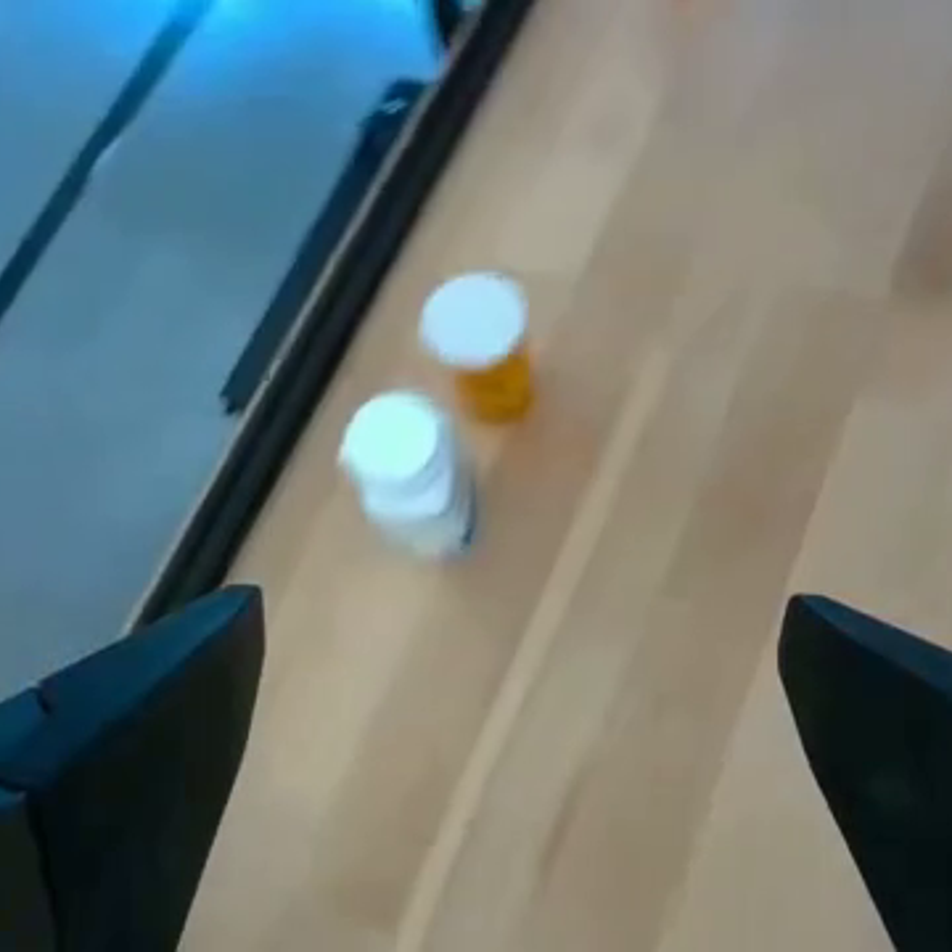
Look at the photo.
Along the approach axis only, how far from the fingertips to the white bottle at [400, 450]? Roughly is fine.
22 centimeters.

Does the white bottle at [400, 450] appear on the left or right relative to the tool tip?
Left.

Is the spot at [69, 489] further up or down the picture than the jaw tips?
Up.

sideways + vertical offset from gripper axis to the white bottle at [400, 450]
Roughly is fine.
3 centimeters to the left and 5 centimeters down.

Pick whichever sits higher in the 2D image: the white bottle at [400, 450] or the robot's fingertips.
The white bottle at [400, 450].

